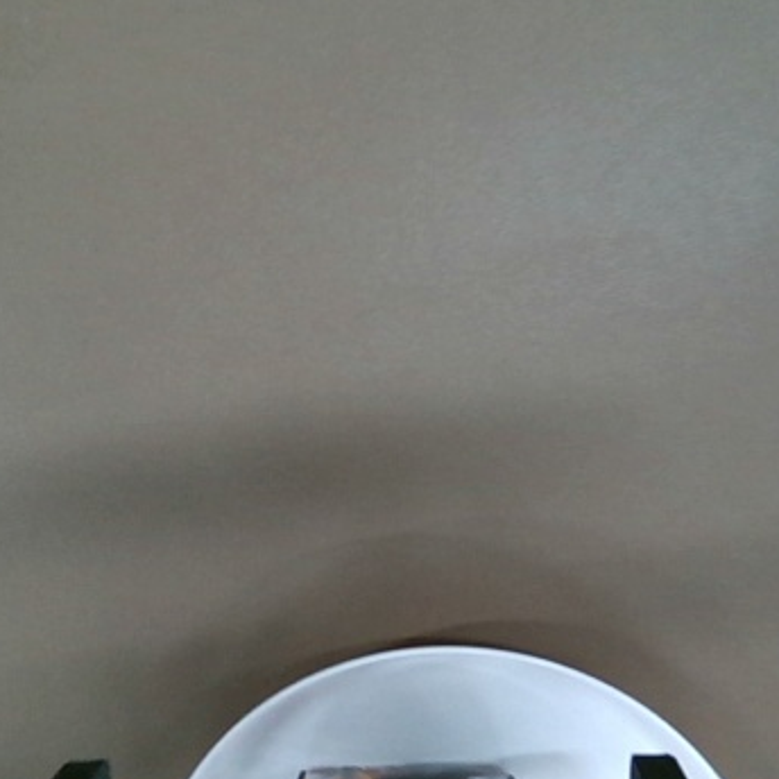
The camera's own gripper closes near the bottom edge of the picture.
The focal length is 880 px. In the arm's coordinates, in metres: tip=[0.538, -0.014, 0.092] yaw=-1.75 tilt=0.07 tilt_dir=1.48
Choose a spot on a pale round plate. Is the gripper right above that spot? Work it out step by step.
Pale round plate: pixel (426, 705)
Spot straight below the gripper: (413, 612)
Error right in the picture ≈ 0.004 m
Error up in the picture ≈ -0.027 m
Picture right, in the arm's axes = (cos(yaw), sin(yaw)) = (cos(-1.75), sin(-1.75)) = (-0.178, -0.984)
Picture up, in the arm's axes = (-sin(yaw), cos(yaw)) = (0.984, -0.178)
Move = error right × picture right + error up × picture up = 0.004 × (-0.178, -0.984) + (-0.027) × (0.984, -0.178) = (-0.027, 0.001) m
Goal = tip + move = (0.538, -0.014) + (-0.027, 0.001) = (0.511, -0.013) m
Distance to move = √((-0.027)² + 0.001²) = 0.027 m
Lined up (within 0.02 m)? 0.027 ≥ 0.02, so no
